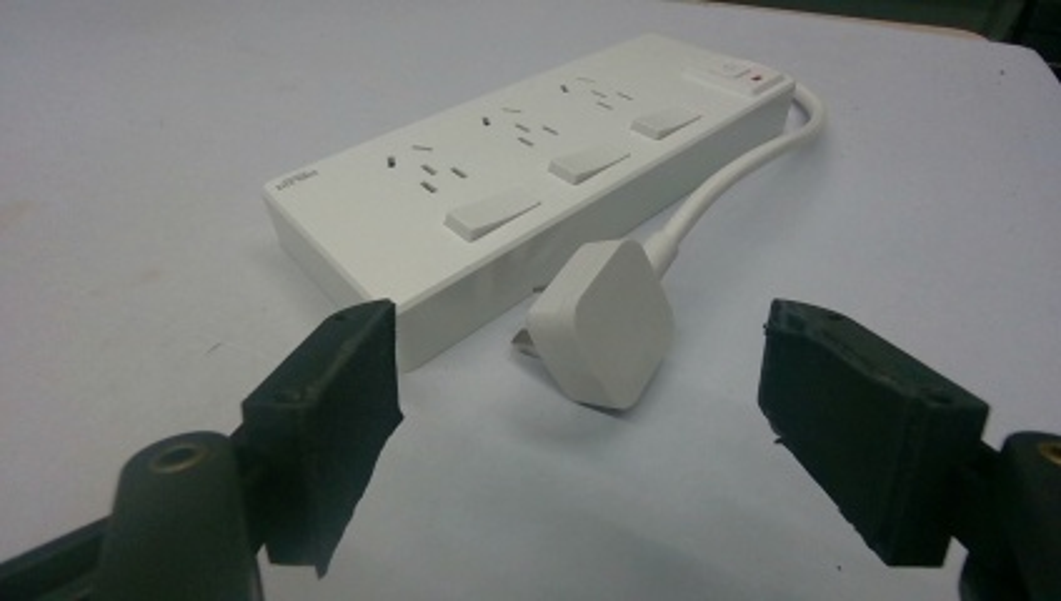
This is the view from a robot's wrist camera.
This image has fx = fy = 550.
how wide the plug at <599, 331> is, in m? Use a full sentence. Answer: The true width of the plug at <599, 331> is 0.037 m.
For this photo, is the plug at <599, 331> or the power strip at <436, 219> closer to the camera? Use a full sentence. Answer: Out of the plug at <599, 331> and the power strip at <436, 219>, closest to the camera is the plug.
